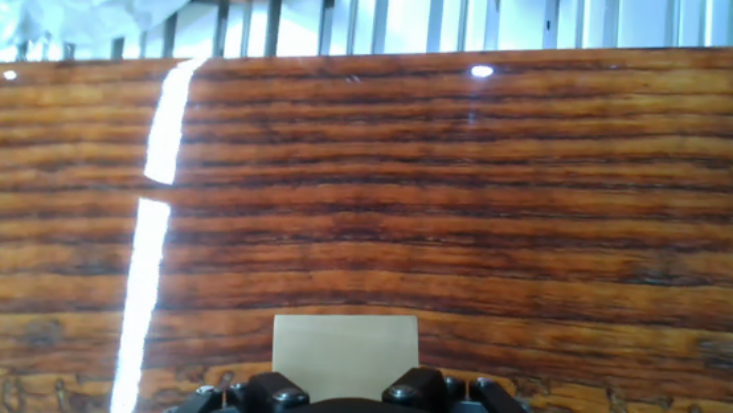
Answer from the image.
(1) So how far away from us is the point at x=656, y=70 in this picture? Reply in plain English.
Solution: The range from the camera to the point at x=656, y=70 is 40.7 centimeters.
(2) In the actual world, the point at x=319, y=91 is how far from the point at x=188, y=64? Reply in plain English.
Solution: The straight-line distance between the point at x=319, y=91 and the point at x=188, y=64 is 10.3 centimeters.
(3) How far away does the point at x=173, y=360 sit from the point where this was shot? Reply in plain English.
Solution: The point at x=173, y=360 has a depth from the camera of 42.2 centimeters.
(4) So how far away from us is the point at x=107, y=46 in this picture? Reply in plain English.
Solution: The z-distance from the camera to the point at x=107, y=46 is 45.6 centimeters.
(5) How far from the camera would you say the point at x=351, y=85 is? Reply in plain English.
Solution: The camera's distance to the point at x=351, y=85 comes out to 43.1 centimeters.
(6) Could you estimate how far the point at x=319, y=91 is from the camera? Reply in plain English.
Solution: From the look of it, the point at x=319, y=91 is 43.4 centimeters from the camera.
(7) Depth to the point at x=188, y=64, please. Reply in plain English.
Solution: From the viewpoint of this photo, the point at x=188, y=64 is 44.7 centimeters away.
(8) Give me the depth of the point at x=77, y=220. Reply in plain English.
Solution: The camera sees the point at x=77, y=220 at a depth of 44.2 centimeters.
